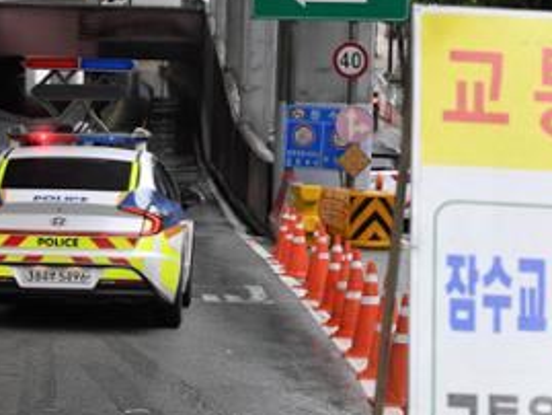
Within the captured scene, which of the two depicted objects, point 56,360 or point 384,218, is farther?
point 384,218

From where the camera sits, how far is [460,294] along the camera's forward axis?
599cm

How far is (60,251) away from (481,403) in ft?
39.5

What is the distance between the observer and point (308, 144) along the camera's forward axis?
1417 inches

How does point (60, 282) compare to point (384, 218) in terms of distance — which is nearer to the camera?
point (60, 282)

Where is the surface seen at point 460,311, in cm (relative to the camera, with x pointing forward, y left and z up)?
(598, -48, -27)

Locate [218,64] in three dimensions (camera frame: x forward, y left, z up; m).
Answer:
(66.31, 1.66, 4.11)

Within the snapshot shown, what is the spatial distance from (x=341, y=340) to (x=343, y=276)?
7.18 feet

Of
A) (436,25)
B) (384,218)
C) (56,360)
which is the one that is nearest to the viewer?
(436,25)

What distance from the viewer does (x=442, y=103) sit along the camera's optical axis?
20.0ft

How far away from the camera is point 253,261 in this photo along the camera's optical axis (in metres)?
30.6

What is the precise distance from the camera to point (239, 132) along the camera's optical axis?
48576 millimetres

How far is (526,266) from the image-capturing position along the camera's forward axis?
606cm

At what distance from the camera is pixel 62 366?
1541 cm

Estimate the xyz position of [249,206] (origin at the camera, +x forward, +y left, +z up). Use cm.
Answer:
(4322, 50, 2)

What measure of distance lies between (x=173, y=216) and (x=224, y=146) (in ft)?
124

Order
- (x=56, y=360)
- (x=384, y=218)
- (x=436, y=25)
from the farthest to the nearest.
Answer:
(x=384, y=218) > (x=56, y=360) > (x=436, y=25)

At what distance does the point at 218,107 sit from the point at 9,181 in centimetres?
4533

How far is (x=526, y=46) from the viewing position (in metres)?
6.15

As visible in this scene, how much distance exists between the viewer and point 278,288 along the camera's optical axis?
25490 mm

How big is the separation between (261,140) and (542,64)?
4495 cm

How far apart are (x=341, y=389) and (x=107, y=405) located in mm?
2355
